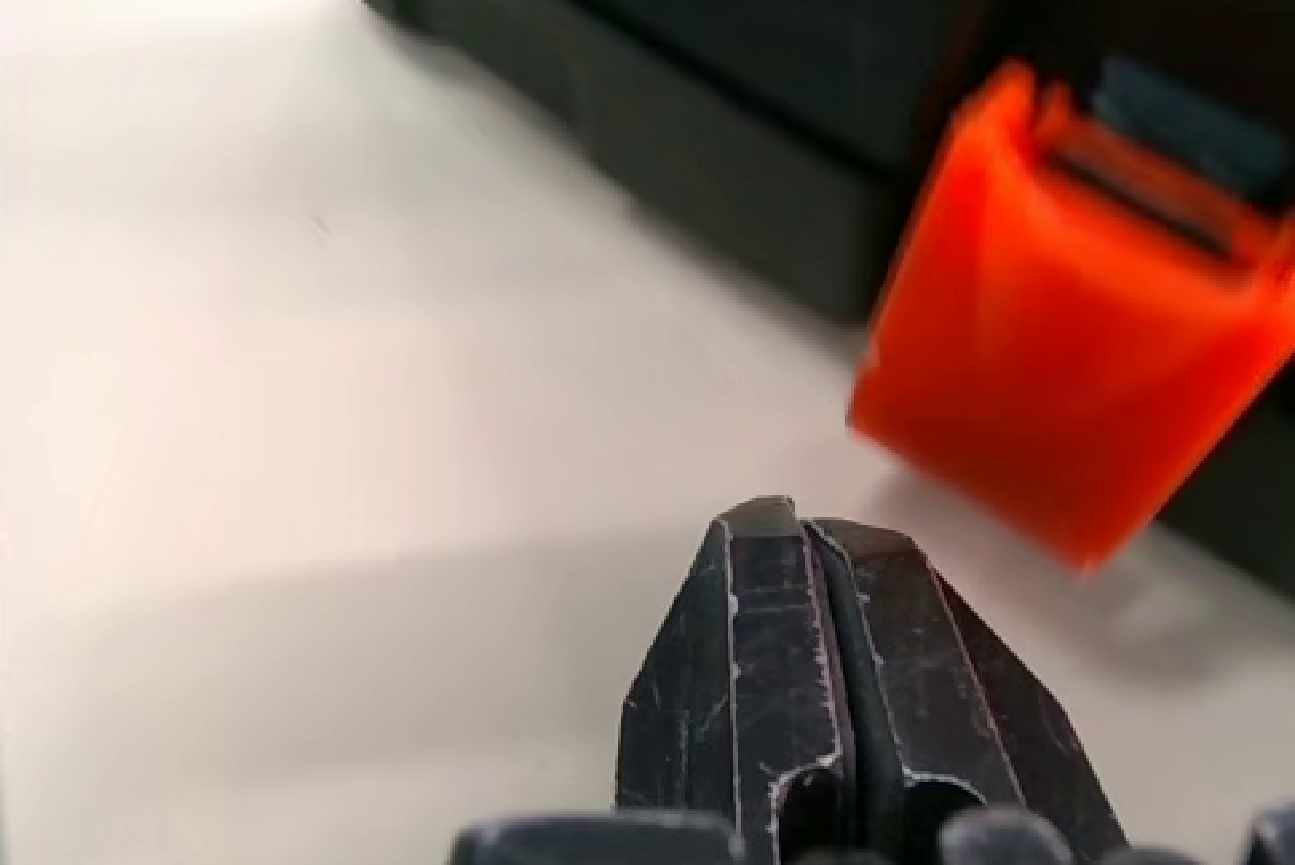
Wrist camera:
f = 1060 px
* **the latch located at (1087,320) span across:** 2.9 cm
